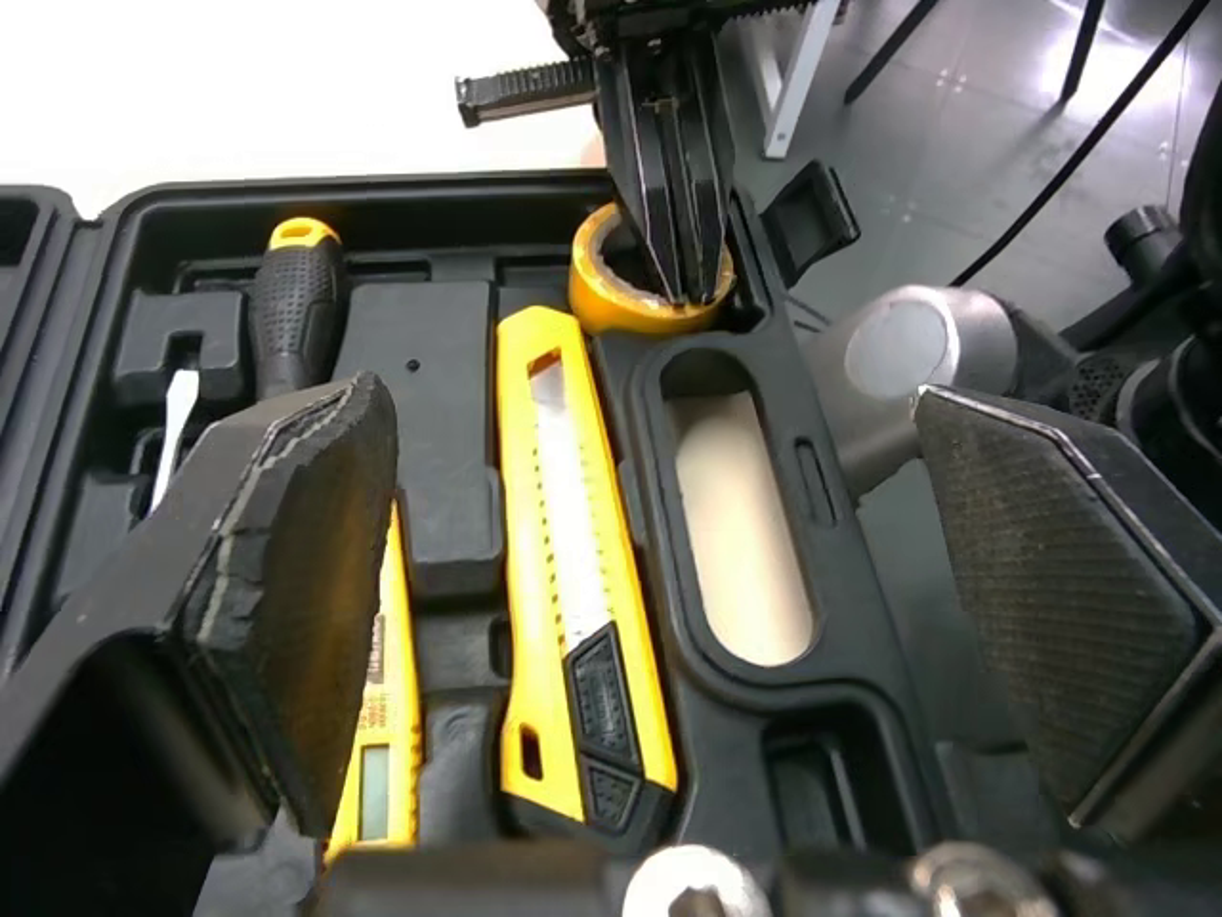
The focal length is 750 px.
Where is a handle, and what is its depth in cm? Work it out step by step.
Location: (298, 291)
Edge pixels: (250, 305), (343, 315)
Size in the image = sqrt((343 - 250)^2 + (315 - 305)^2) = 94 px
True size: about 2.7 cm
Depth = focal length * true size / size in the image = 750 * 2.7 / 94 = 21.5 cm
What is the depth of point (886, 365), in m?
0.240
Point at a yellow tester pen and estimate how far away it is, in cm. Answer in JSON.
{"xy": [587, 755], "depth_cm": 16.2}
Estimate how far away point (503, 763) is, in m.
0.162
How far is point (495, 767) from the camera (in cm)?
16.2
